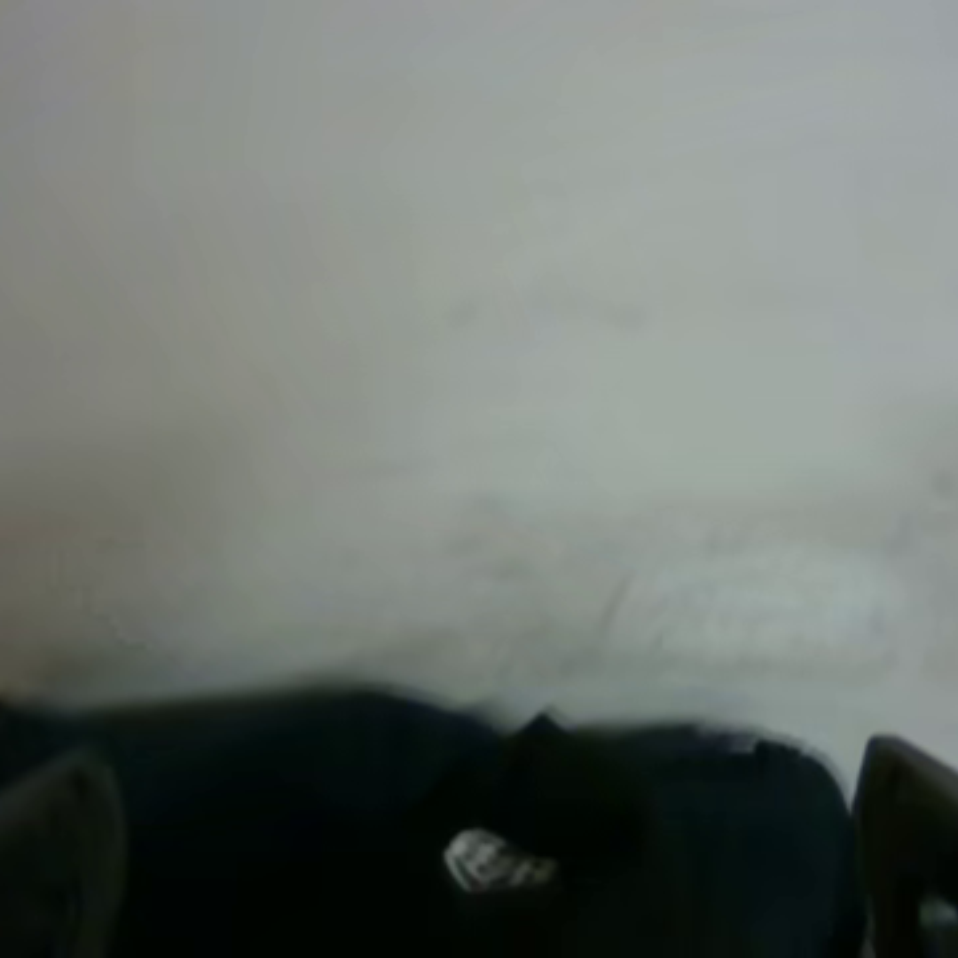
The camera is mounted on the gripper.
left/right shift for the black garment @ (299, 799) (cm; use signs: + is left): 4.6
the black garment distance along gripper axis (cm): 8.0
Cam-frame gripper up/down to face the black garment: down
